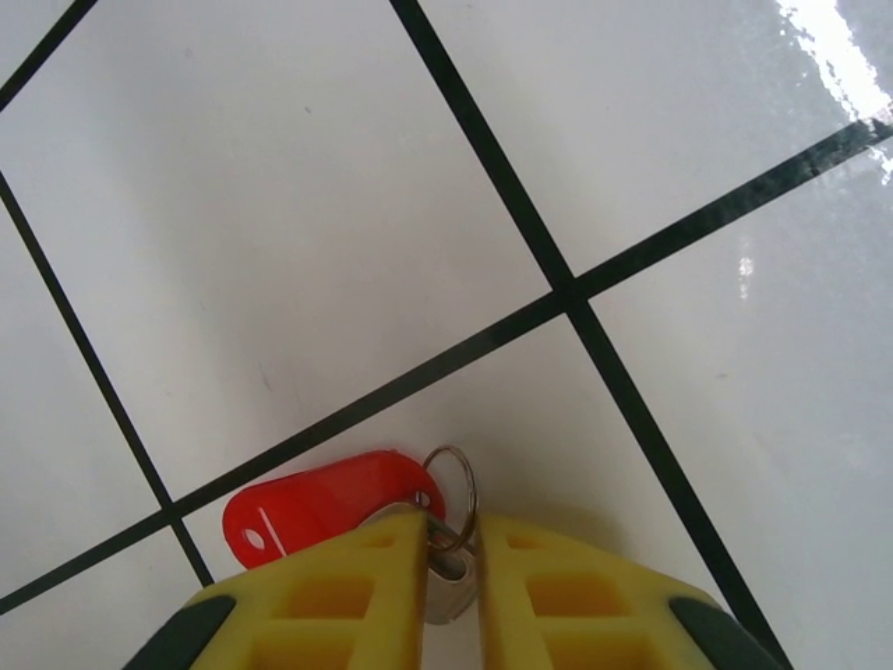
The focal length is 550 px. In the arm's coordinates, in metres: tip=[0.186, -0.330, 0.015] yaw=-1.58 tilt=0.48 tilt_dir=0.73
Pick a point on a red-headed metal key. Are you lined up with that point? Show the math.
Red-headed metal key: pixel (328, 507)
Spot straight below the gripper: (461, 526)
Offset right in the picture ≈ -0.025 m
Offset up in the picture ≈ 0.002 m
Picture right, in the arm's axes = (cos(yaw), sin(yaw)) = (cos(-1.58), sin(-1.58)) = (-0.009, -1.000)
Picture up, in the arm's axes = (-sin(yaw), cos(yaw)) = (1.000, -0.009)
Move = offset right * picture right + offset up * picture up = -0.025 * (-0.009, -1.000) + 0.002 * (1.000, -0.009) = (0.002, 0.025) m
New position = tip + move = (0.186, -0.330) + (0.002, 0.025) = (0.188, -0.305) m
Length of the move = sqrt(0.002^2 + 0.025^2) = 0.025 m
Lined up (within 0.02 m)? 0.025 >= 0.02, so no
